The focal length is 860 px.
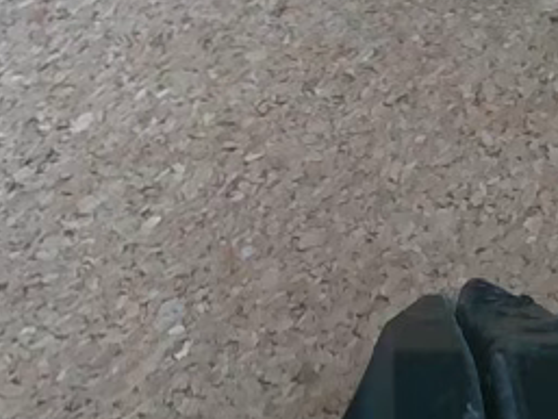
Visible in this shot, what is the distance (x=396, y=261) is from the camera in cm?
11.1

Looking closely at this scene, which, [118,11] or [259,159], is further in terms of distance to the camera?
[118,11]

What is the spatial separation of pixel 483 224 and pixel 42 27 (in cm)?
7.8

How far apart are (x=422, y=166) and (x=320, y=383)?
0.035 meters

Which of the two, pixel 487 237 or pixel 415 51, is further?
pixel 415 51

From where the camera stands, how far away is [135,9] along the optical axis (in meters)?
0.143

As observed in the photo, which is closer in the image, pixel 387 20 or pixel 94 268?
pixel 94 268

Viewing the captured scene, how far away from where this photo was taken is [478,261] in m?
0.109

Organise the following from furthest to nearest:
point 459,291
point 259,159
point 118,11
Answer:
point 118,11 → point 259,159 → point 459,291

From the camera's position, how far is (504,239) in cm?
11.1

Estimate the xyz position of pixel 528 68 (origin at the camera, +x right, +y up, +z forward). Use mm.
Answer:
(38, 21, 127)

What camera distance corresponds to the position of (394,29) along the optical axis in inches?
5.31

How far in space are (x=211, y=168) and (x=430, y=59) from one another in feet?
0.123

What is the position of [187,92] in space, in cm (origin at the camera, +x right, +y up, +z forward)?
(-1.3, 1.7, 13.2)

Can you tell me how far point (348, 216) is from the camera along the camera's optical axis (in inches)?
4.55

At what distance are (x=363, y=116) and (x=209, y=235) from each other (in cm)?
2.9

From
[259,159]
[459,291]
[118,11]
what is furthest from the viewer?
[118,11]

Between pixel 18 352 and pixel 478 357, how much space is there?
0.059 m

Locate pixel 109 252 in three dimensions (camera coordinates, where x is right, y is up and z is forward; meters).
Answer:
(-0.022, -0.006, 0.117)

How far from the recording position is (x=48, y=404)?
0.105 metres

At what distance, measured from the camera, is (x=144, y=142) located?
0.127 m

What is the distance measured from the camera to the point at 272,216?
0.117 meters

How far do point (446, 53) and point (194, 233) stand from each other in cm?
4.8
